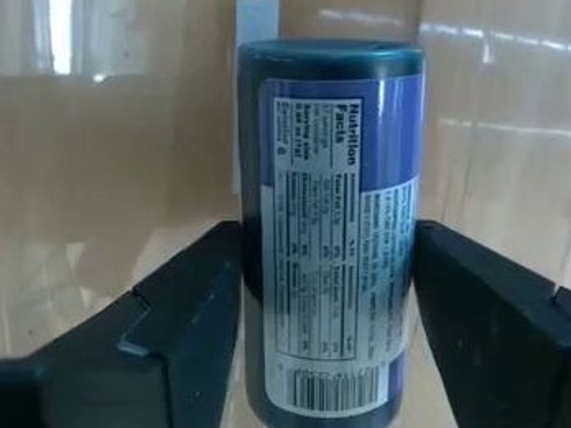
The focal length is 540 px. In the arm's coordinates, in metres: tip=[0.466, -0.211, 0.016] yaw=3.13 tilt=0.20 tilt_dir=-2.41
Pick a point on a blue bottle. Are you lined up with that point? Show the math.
Blue bottle: pixel (329, 244)
Where the gripper would land: (340, 252)
Error right in the image ≈ -0.007 m
Error up in the image ≈ 0.010 m
Image right, in the arm's axes = (cos(yaw), sin(yaw)) = (cos(3.13), sin(3.13)) = (-1.000, 0.012)
Image up, in the arm's axes = (-sin(yaw), cos(yaw)) = (-0.012, -1.000)
Move = error right × image right + error up × image up = -0.007 × (-1.000, 0.012) + 0.010 × (-0.012, -1.000) = (0.007, -0.010) m
Target = tip + move = (0.466, -0.211) + (0.007, -0.010) = (0.473, -0.221) m
Length of the move = √(0.007² + (-0.010)²) = 0.012 m
Lined up (within 0.02 m)? 0.012 < 0.02, so yes
